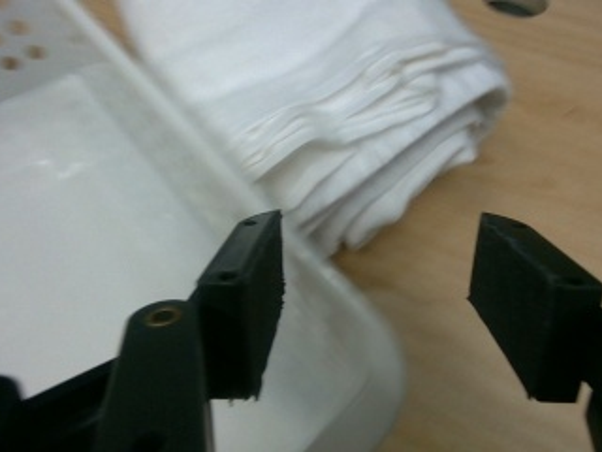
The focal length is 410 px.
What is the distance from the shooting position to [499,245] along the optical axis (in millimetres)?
85

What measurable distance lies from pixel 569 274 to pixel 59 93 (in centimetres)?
29.9

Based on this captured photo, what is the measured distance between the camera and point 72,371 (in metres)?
0.183

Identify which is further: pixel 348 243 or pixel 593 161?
pixel 593 161

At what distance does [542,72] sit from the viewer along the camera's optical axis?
0.253 meters

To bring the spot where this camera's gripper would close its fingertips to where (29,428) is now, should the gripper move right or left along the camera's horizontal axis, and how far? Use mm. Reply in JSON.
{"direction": "left", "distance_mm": 57}

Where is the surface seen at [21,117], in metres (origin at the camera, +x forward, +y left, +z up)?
(0.262, 0.168, 0.066)

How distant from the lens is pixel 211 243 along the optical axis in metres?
0.209

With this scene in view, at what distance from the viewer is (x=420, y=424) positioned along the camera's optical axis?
0.157m

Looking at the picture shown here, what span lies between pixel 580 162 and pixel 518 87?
0.212ft

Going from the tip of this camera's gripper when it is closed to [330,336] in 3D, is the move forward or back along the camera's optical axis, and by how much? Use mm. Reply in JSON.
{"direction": "forward", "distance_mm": 64}

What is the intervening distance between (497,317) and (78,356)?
0.577 feet

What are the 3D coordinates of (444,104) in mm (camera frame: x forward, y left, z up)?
(155, -56, 47)

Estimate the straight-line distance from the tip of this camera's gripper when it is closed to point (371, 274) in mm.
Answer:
84

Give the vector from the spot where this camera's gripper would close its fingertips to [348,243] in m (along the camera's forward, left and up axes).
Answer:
(0.071, -0.003, -0.002)

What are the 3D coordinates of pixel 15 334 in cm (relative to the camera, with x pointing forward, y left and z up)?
(19.3, 12.6, -4.8)

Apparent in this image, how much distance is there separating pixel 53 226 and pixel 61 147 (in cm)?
5.4

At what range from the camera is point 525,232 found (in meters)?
0.085

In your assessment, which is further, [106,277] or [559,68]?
[559,68]

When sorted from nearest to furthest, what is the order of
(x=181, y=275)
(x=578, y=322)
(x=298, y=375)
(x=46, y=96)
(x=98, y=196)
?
(x=578, y=322) < (x=298, y=375) < (x=181, y=275) < (x=98, y=196) < (x=46, y=96)

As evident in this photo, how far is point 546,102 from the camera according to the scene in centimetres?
23.9

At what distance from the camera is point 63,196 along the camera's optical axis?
23.1cm

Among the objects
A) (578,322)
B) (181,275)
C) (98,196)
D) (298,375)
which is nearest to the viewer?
(578,322)

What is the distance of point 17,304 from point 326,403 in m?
0.149

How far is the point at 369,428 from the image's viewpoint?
15.7 cm

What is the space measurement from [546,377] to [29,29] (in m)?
0.303
